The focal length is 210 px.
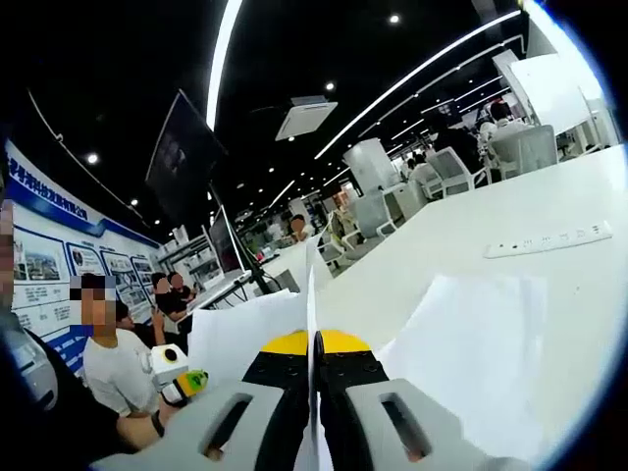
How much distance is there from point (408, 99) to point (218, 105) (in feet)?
14.990

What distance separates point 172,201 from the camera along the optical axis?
2.664 ft

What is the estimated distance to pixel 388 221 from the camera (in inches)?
87.51

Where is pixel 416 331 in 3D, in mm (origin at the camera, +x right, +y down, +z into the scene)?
(146, 133, 248)

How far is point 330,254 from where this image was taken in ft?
8.769

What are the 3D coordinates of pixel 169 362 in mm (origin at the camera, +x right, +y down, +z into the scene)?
(-218, 187, 210)

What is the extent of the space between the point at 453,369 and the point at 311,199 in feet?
16.726

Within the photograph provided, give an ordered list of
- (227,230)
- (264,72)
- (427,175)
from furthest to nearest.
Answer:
(427,175)
(264,72)
(227,230)

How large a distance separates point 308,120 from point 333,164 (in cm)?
216.5

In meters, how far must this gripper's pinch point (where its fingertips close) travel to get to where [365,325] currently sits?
0.239

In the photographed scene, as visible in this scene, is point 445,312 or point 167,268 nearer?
point 445,312

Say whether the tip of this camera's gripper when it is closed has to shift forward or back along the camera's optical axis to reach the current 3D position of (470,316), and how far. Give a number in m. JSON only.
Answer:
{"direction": "forward", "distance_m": 0.074}

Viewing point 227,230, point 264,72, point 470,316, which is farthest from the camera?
point 264,72

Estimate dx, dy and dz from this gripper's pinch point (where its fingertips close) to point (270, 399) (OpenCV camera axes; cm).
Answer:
(-2.8, 0.4, -7.0)

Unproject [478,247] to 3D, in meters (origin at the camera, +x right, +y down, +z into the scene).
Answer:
(0.341, 0.020, 0.330)

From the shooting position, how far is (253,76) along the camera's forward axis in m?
1.942

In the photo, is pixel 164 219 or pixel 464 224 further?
pixel 164 219

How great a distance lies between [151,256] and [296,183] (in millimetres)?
3948

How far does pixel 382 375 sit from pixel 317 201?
511.7 cm

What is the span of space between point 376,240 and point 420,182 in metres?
1.720

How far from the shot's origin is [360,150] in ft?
18.170

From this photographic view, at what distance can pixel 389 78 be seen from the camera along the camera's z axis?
117.04 inches

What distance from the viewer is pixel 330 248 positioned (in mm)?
2627

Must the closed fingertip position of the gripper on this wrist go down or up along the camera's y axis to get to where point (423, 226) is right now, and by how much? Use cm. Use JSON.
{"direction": "up", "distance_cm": 9.9}

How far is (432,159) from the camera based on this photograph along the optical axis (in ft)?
5.059

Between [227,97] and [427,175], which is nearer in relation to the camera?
[227,97]

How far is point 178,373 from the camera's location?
211 millimetres
